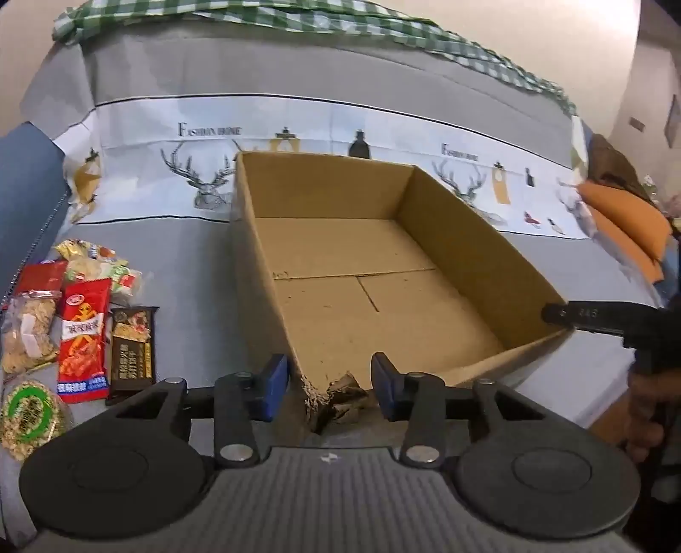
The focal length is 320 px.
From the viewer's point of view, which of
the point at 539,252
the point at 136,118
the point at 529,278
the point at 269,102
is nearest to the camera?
the point at 529,278

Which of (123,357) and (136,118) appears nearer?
(123,357)

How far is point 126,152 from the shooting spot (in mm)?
463

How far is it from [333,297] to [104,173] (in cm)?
49.2

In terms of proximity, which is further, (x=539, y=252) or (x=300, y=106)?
(x=539, y=252)

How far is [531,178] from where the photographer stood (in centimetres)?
84.7

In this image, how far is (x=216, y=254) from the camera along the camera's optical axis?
401mm

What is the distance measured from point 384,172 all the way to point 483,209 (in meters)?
0.429

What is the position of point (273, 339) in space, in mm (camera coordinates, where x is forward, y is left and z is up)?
(185, 35, -32)

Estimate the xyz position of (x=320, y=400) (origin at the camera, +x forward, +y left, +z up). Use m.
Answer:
(0.137, 0.005, -0.052)

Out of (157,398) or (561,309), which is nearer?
(157,398)

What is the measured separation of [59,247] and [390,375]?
1.402 feet

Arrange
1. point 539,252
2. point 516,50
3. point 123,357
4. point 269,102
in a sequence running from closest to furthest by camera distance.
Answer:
point 123,357 < point 269,102 < point 539,252 < point 516,50

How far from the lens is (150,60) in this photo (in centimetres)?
40.2

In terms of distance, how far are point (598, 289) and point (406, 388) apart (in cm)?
81.6

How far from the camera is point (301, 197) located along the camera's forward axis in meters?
0.440

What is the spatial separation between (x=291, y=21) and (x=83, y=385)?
66.6 centimetres

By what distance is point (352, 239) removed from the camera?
45.2 centimetres

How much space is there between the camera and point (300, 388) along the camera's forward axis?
0.139 metres

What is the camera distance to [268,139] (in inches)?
22.54

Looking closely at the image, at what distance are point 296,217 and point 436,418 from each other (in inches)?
16.54

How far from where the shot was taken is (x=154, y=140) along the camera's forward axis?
1.564ft

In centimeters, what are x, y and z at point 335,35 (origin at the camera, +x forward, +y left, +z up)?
(50.8, -0.8, 51.6)
